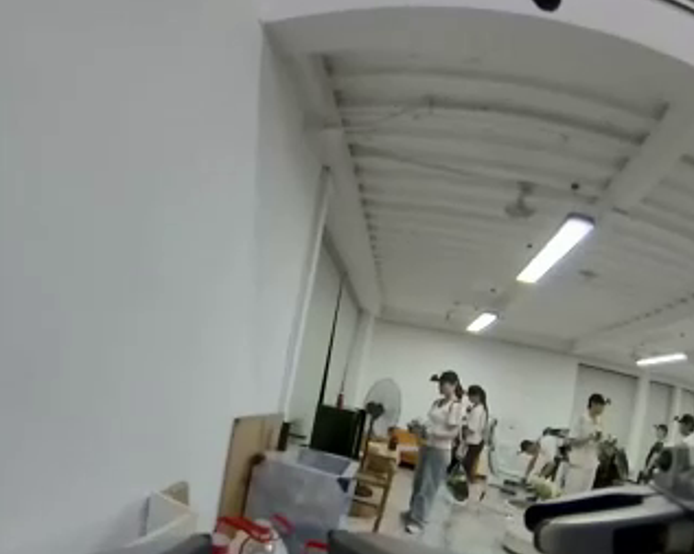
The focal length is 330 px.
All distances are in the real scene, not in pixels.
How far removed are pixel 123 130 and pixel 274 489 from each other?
5.310 feet

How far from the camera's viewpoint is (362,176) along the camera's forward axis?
10.388 feet

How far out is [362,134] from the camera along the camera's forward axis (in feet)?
8.642

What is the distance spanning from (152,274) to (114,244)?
15.8 cm

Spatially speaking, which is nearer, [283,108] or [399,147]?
[283,108]

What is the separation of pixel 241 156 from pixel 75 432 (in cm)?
116.9

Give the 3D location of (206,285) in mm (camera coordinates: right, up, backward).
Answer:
(-487, -15, -1111)

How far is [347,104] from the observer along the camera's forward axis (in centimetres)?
235.0

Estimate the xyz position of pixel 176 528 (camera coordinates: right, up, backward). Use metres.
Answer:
(-0.398, -0.593, -0.567)

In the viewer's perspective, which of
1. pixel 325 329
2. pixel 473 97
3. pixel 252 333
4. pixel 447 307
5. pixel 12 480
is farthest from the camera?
pixel 447 307

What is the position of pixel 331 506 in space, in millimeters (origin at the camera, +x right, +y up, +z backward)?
(-34, -1077, -1326)

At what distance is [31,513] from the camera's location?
1.212 ft

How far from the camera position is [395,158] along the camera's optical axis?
112.30 inches

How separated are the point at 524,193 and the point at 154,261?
9.735ft

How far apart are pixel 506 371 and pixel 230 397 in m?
6.077

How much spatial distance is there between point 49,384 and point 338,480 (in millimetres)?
1320

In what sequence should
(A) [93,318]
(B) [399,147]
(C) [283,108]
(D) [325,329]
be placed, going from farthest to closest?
(D) [325,329], (B) [399,147], (C) [283,108], (A) [93,318]

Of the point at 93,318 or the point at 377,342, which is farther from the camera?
the point at 377,342

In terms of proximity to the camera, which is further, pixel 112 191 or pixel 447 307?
pixel 447 307

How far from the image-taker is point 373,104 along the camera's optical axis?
2319mm

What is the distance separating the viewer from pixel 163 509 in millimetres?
721

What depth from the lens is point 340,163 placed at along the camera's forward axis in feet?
8.842

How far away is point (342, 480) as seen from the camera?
4.550 feet
